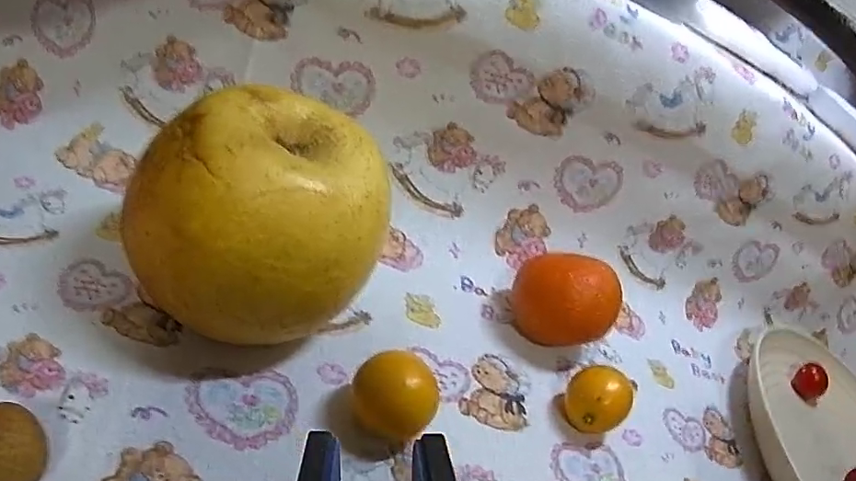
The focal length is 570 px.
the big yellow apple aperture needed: 3.2 inches
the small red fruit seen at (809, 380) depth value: 11.1 inches
